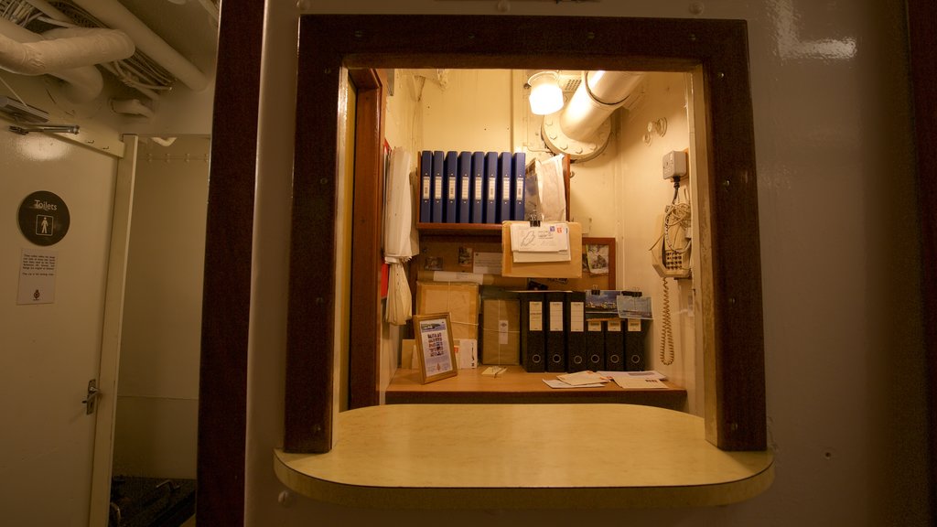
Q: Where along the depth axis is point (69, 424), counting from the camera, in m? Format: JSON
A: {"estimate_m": 1.533}
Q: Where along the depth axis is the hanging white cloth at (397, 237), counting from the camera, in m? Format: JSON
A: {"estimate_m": 1.471}
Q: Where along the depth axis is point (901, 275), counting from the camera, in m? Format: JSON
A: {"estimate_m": 0.736}
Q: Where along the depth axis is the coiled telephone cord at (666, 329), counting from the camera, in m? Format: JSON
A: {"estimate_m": 1.593}
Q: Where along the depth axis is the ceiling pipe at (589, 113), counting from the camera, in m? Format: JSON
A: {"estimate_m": 1.761}
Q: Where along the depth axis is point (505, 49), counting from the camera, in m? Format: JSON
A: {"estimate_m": 0.741}
